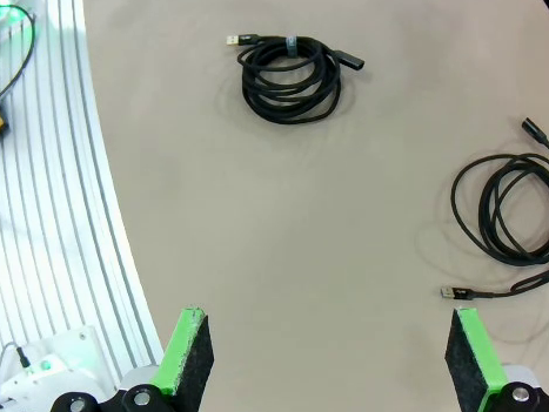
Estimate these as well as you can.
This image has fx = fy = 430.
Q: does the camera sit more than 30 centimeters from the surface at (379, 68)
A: Yep.
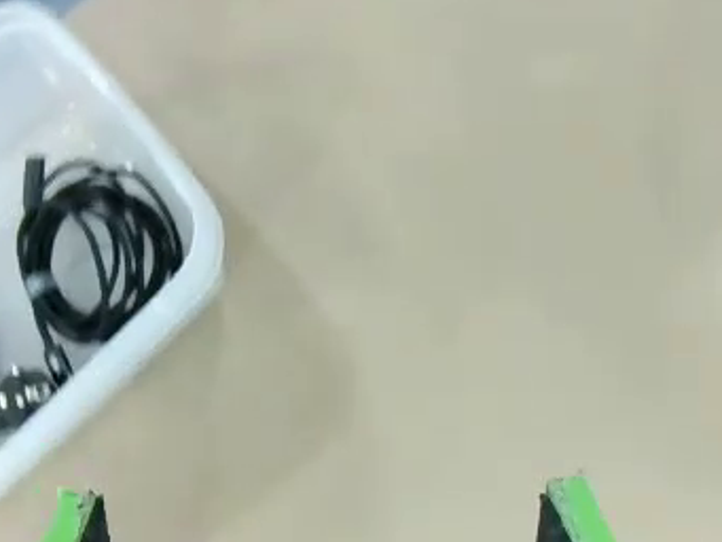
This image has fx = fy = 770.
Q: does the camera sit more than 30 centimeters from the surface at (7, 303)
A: Yep.
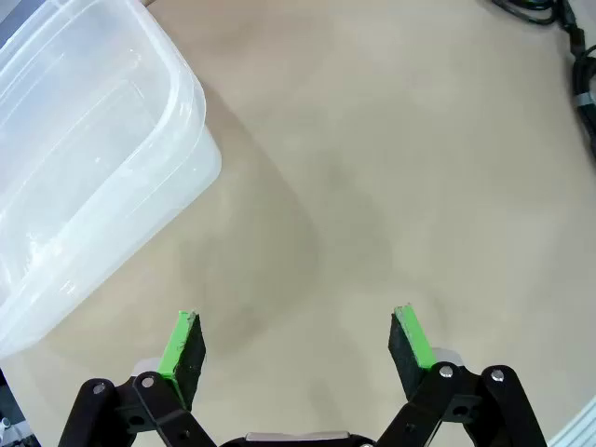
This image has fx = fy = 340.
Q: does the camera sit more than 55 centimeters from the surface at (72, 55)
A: Nope.
